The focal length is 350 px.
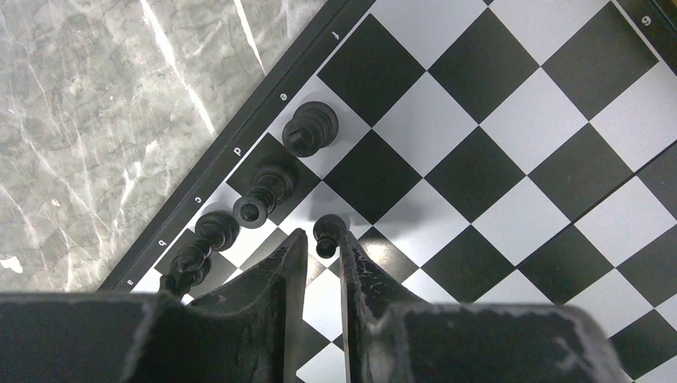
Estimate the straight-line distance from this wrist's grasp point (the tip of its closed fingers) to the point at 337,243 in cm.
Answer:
0.7

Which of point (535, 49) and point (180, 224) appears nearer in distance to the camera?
point (535, 49)

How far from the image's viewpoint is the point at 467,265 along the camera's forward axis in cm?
16.4

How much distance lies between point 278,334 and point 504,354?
0.200ft

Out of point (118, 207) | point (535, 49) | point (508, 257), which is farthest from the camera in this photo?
point (118, 207)

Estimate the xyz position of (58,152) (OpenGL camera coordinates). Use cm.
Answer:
(-14.4, 2.1, -17.6)

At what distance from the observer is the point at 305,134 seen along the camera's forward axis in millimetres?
131

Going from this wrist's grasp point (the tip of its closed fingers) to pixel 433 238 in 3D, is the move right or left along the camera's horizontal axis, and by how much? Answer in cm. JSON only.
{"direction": "right", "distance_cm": 5.1}

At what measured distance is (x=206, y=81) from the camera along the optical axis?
0.528 ft

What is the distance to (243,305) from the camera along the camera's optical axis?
70mm

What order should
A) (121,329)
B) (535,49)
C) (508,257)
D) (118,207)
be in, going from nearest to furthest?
(121,329)
(535,49)
(508,257)
(118,207)

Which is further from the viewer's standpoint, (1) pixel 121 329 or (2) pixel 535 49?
(2) pixel 535 49

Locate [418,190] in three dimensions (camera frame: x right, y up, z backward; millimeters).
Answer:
(36, 1, -154)

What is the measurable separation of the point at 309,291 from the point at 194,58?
12.4cm

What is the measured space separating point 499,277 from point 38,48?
244 mm

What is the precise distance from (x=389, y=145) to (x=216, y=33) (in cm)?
9.3

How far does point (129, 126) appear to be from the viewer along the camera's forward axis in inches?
6.68

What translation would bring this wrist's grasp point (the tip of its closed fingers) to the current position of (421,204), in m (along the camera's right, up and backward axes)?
(0.044, 0.012, -0.007)

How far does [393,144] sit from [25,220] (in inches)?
8.10

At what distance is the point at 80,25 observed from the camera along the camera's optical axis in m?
0.156

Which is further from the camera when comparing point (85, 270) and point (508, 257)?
point (85, 270)

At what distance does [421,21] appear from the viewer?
0.133m

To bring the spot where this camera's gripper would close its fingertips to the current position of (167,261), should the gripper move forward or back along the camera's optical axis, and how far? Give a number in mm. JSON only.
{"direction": "forward", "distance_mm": 24}

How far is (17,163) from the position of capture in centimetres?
17.9

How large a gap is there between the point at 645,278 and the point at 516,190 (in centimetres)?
7.9

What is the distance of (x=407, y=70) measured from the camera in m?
0.139

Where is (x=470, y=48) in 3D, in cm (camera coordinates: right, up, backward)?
(5.2, 5.7, -13.5)
